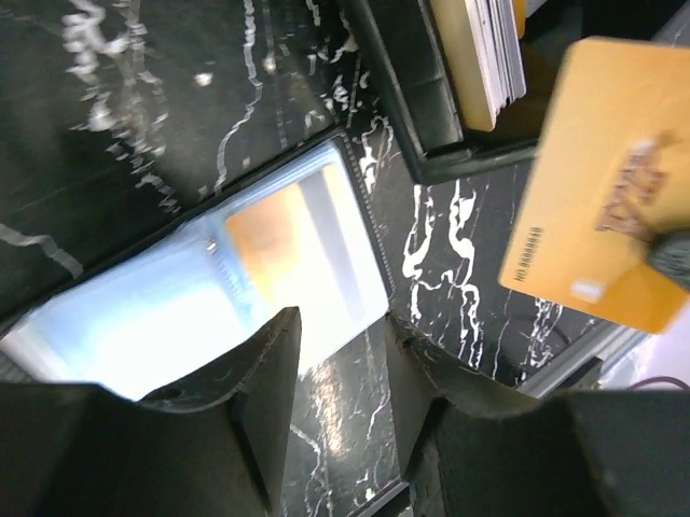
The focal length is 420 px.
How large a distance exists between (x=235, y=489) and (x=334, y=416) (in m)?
0.19

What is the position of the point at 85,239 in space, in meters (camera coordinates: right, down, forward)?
(-0.089, -0.008, 0.142)

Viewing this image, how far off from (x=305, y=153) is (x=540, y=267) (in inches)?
4.05

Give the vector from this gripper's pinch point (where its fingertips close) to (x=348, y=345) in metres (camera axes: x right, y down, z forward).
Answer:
(0.003, 0.028, 0.089)

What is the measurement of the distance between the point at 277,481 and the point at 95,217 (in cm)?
10.5

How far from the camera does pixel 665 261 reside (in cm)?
11.3

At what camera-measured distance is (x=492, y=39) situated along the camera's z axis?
147 millimetres

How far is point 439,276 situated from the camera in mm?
269

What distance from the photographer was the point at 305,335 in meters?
0.20

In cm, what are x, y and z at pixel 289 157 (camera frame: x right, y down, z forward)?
(-2.4, -4.4, 17.8)

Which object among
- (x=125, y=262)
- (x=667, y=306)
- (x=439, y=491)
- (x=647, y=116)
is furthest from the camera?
(x=125, y=262)

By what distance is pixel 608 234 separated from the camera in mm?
120

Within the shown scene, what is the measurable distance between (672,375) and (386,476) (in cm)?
55.0

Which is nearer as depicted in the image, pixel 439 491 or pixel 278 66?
pixel 439 491

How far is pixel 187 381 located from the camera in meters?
0.08

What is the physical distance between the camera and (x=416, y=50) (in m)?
0.15

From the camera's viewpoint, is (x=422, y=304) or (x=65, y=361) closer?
(x=65, y=361)

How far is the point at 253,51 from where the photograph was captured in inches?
6.11

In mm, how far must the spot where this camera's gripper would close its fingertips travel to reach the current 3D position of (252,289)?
48

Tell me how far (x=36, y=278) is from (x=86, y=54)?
0.240 feet

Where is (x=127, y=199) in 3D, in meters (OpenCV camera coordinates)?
(-0.077, -0.022, 0.146)

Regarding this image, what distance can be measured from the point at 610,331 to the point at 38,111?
0.58 meters

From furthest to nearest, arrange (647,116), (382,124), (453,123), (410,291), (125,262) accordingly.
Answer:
(410,291) → (382,124) → (453,123) → (125,262) → (647,116)

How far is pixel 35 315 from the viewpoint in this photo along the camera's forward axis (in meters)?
0.14

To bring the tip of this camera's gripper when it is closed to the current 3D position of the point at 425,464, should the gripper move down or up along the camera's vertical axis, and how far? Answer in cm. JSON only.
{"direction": "down", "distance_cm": 1.8}

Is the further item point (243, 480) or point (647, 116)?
point (647, 116)

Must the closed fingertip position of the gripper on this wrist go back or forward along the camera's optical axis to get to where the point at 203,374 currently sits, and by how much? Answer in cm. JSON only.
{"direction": "back", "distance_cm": 6.4}
